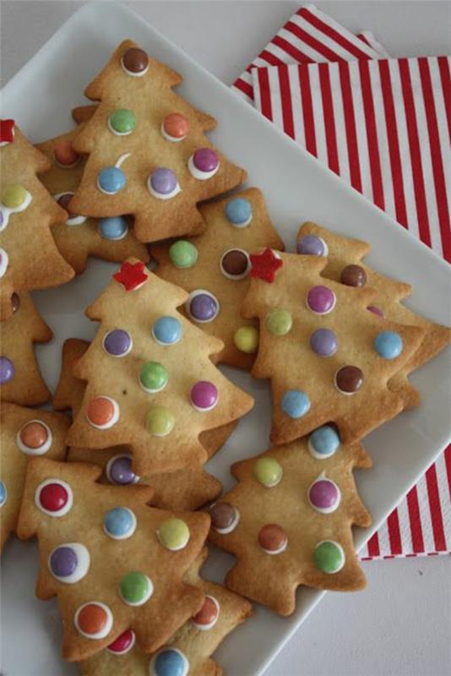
d(the tree-shaped sugar cookie near [151, 377], the candy button near [69, 562]):
68 millimeters
the surface at [404, 539] to the surface at [253, 33] straight line:
221 millimeters
the surface at [297, 488] ↔ the surface at [377, 473] distance:
29 millimeters
the tree-shaped sugar cookie near [151, 377] camera range:
466 millimeters
less depth (the candy button near [69, 562] vs the surface at [404, 539]):
The candy button near [69, 562]
further back: the surface at [253, 33] or the surface at [377, 473]:
The surface at [253, 33]
